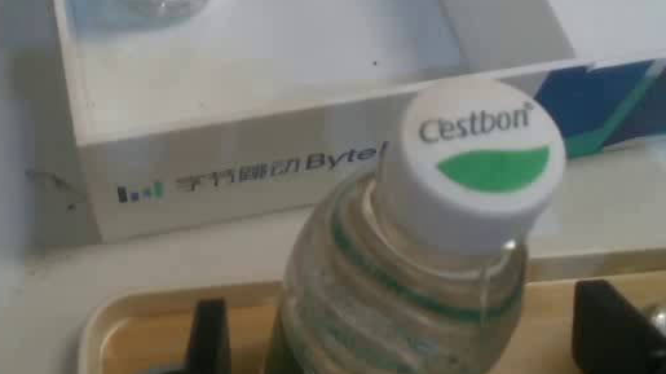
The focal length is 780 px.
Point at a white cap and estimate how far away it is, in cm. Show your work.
Position in the image: (472, 168)
Endpoints: (429, 244), (511, 88)
Size in the image = √((511 - 429)² + (244 - 88)²) = 176 px
Real size ≈ 3.3 cm
Depth = focal length × real size / size in the image = 780 × 3.3 / 176 = 14.6 cm
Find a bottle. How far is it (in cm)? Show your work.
Position in the image: (400, 308)
Endpoints: (316, 208), (520, 311)
Size in the image = √((520 - 316)² + (311 - 208)²) = 229 px
Real size ≈ 5.1 cm
Depth = focal length × real size / size in the image = 780 × 5.1 / 229 = 17.4 cm
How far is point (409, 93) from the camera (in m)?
0.289
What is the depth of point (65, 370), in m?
0.309
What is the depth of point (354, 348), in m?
0.176
